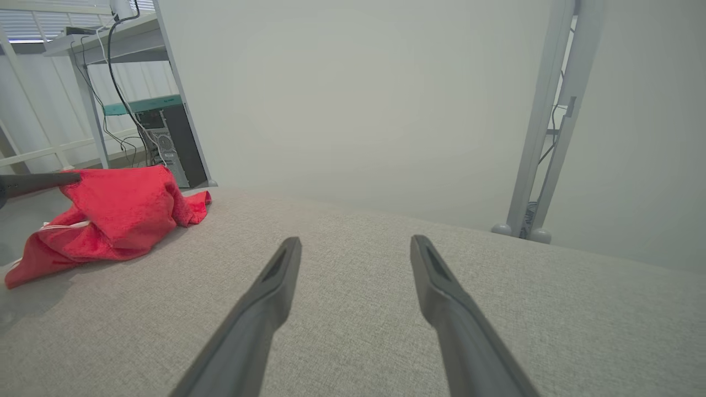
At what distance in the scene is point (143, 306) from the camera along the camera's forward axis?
0.247 m

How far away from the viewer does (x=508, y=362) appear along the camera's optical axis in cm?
5.8

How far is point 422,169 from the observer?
620 millimetres

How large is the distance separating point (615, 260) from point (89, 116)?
2.089 metres

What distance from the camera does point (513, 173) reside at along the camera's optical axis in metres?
0.541

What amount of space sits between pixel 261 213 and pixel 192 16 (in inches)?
26.08

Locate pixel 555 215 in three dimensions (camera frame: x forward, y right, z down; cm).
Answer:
(54.2, 40.8, -0.8)

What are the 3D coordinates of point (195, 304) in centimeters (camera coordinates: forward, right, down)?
(24.4, -14.1, 7.7)

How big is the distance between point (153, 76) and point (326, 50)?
2706mm

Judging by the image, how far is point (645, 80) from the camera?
39.2 centimetres

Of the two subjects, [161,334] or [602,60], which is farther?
[602,60]

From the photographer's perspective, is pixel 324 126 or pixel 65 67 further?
pixel 65 67

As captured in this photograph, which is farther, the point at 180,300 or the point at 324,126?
the point at 324,126

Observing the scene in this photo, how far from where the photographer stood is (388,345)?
0.637 feet

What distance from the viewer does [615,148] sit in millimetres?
448

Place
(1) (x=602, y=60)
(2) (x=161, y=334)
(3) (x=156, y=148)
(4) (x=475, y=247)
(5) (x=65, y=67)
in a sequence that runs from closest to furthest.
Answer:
(2) (x=161, y=334)
(4) (x=475, y=247)
(1) (x=602, y=60)
(3) (x=156, y=148)
(5) (x=65, y=67)

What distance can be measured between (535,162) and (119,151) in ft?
9.865

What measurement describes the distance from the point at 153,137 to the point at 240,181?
1034 mm

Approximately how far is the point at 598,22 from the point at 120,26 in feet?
4.319

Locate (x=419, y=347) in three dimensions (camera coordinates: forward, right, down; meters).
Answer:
(0.192, 0.047, 0.090)

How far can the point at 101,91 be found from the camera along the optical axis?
2.017 m

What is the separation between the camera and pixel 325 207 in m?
0.435

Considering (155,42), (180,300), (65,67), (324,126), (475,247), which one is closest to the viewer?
(180,300)
